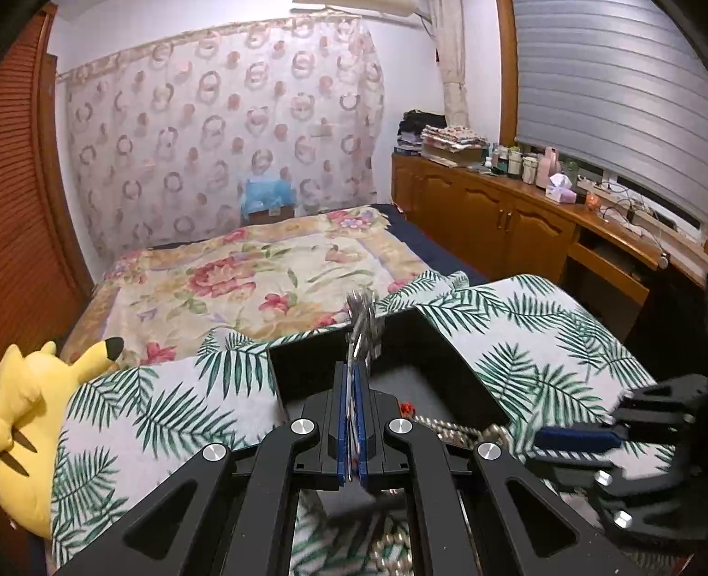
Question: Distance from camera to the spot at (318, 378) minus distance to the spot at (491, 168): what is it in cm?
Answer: -124.9 cm

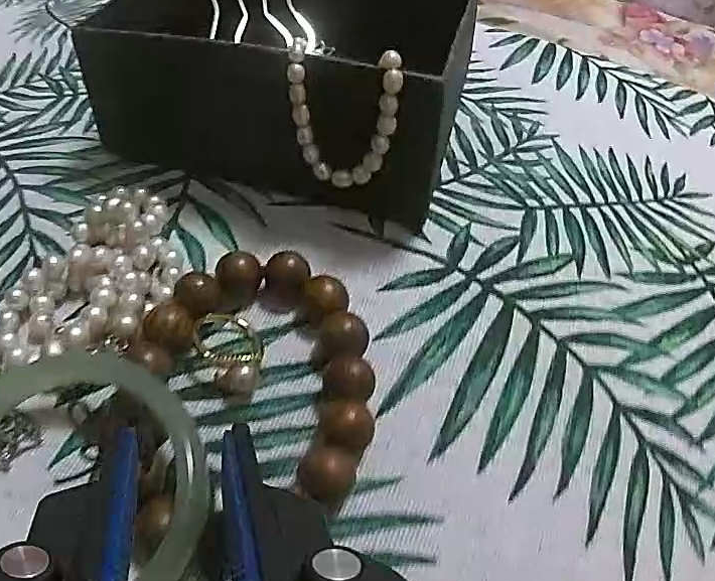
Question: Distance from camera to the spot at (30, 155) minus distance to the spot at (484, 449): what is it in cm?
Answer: 6.9 cm

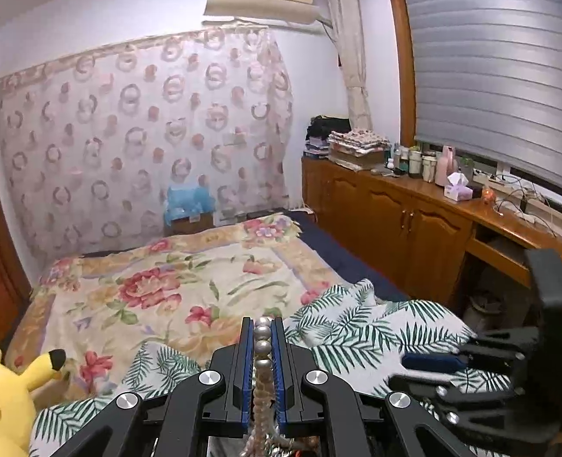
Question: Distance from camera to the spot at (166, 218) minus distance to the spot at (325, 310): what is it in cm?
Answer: 116.9 cm

